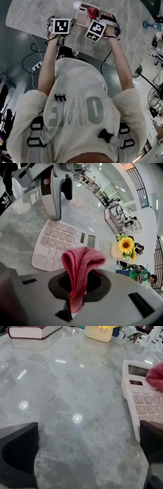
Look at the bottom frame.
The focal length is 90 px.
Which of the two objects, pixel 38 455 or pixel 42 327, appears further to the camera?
pixel 42 327

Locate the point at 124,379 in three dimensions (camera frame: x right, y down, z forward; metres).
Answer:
(0.076, -0.047, 0.136)

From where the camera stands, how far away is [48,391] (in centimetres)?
13.7

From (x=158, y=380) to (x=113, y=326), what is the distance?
0.837 ft

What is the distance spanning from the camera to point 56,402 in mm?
129

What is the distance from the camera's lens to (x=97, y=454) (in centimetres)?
10.3

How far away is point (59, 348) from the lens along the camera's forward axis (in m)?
0.209

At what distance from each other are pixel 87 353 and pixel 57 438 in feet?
0.712

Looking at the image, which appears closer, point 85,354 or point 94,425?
point 94,425

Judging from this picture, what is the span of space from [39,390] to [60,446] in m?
0.089

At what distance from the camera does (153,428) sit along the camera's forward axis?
2.89 inches

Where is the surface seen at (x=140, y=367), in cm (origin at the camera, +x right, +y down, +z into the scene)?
(12.0, -7.6, 13.8)

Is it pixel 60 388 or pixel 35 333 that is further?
pixel 35 333

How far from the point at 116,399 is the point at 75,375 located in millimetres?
90

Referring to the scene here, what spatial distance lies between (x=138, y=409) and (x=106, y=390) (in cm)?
6.4

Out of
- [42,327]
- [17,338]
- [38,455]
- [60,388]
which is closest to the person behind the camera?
[38,455]

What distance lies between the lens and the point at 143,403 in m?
0.121

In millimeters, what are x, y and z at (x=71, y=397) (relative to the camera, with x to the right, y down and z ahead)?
(-15, -15, 137)

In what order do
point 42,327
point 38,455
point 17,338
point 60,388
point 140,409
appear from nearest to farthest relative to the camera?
point 38,455 < point 140,409 < point 60,388 < point 42,327 < point 17,338

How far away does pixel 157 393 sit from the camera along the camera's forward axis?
13.1 centimetres

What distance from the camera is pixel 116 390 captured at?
155 millimetres

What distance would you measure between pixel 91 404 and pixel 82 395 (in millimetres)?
20

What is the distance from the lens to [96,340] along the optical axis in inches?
11.05
